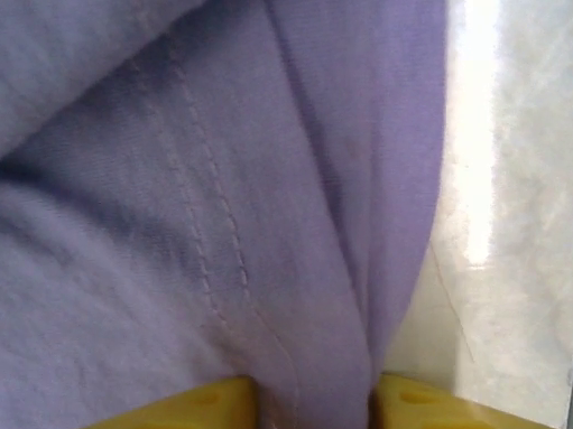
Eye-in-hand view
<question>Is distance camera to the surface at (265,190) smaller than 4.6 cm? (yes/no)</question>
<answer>no</answer>
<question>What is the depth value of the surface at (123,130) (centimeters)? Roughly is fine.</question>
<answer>It's roughly 7 cm from the lens.</answer>
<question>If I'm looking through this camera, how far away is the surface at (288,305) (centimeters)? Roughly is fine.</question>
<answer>Around 8 cm.</answer>
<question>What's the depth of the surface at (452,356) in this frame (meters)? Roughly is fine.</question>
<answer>About 0.08 m from the camera.</answer>
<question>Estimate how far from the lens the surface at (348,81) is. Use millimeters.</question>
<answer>Approximately 66 mm.</answer>
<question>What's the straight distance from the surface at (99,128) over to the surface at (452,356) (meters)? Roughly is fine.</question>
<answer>Around 0.08 m.</answer>
